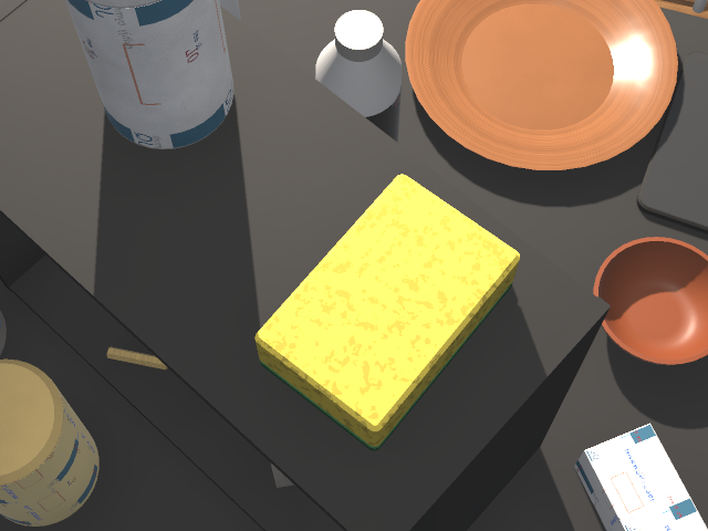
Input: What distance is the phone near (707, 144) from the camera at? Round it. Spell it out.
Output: Eighty-four centimetres.
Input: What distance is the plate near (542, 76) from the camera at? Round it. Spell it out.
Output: Eighty-seven centimetres.
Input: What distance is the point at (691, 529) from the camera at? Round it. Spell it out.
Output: Seventy centimetres.
